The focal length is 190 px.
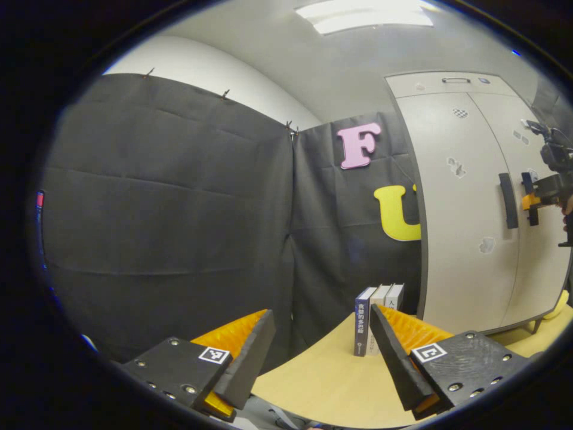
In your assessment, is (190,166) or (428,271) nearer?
(428,271)

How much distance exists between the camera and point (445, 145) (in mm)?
321

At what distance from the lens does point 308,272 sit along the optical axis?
106.7 cm

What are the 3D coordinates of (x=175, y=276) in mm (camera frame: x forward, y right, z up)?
(595, -425, -249)

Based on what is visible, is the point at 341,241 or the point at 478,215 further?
the point at 341,241

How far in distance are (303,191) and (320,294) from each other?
70.8 centimetres

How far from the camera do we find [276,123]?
3.768 ft

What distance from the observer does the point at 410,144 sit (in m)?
0.386

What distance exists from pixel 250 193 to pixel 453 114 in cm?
90.0

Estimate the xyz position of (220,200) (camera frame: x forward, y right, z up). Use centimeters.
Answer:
(79.5, -28.9, 6.8)

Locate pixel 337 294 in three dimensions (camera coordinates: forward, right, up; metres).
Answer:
(0.988, 0.279, -0.527)

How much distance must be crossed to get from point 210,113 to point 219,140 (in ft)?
0.571

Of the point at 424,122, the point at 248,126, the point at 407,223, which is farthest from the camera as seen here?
the point at 248,126

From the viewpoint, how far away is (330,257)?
39.94 inches

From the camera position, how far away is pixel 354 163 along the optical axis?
3.346 ft

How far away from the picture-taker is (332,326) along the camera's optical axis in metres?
0.973

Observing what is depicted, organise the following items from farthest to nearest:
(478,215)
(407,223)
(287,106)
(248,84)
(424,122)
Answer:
(287,106), (248,84), (407,223), (424,122), (478,215)

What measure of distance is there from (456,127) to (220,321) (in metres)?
1.129

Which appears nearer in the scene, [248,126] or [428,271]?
[428,271]

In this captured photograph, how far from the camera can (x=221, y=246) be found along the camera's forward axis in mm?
767

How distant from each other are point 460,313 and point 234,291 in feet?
2.730

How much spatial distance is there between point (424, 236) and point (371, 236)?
22.49 inches

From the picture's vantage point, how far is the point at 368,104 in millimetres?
1954
